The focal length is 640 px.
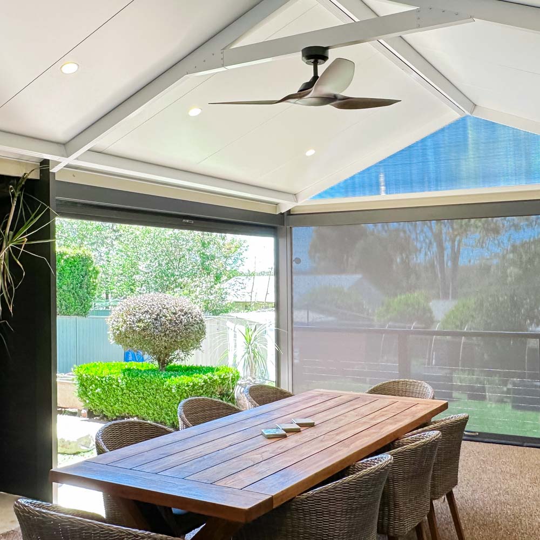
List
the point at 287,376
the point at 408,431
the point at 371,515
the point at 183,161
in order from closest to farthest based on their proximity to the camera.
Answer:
the point at 371,515, the point at 408,431, the point at 183,161, the point at 287,376

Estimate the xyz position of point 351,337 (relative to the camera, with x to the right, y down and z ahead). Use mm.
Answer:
(915, 758, 7184)

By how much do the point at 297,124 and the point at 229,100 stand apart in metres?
0.97

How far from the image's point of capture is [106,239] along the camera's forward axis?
5.25m

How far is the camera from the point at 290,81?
447 cm

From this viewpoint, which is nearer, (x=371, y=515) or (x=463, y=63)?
(x=371, y=515)

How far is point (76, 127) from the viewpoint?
4.09 m

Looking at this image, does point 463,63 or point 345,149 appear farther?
point 345,149

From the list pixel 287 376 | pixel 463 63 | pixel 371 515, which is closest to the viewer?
pixel 371 515

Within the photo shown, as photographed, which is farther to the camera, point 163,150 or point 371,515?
point 163,150

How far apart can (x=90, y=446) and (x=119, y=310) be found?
112 cm

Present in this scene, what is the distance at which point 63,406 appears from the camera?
16.2 ft

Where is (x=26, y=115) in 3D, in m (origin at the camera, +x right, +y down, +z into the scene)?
(-1.43, -0.91, 3.78)

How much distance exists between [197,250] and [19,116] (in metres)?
2.80

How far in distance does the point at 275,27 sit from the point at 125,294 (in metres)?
2.63

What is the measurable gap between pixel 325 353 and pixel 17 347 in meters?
3.66

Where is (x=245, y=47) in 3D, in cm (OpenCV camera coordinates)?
(-13, -122, 354)

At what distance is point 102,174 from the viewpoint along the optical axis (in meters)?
5.04

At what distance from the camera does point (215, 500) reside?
2266 millimetres

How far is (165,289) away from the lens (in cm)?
592

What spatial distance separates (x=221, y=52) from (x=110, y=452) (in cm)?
226

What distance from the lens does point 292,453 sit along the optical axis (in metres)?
2.92

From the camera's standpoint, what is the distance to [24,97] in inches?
142
